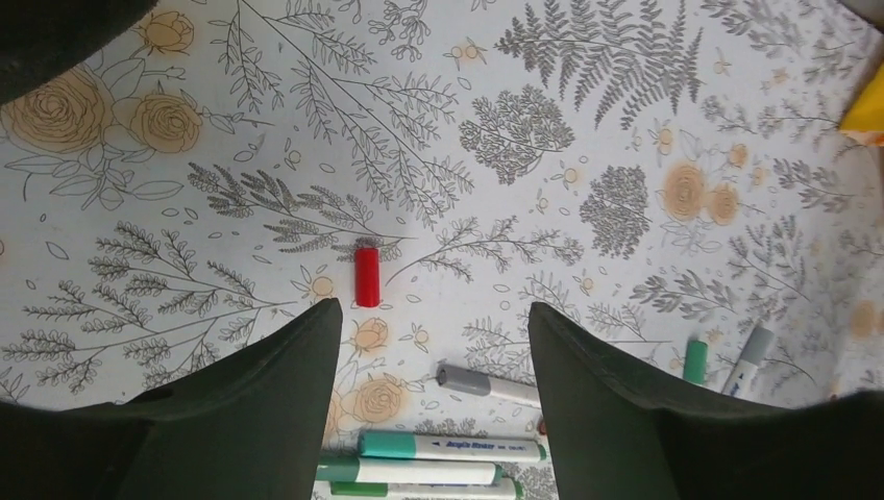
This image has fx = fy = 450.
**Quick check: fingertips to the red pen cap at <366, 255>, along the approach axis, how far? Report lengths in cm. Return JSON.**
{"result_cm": 7.1}

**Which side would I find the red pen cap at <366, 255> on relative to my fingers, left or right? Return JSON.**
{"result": "left"}

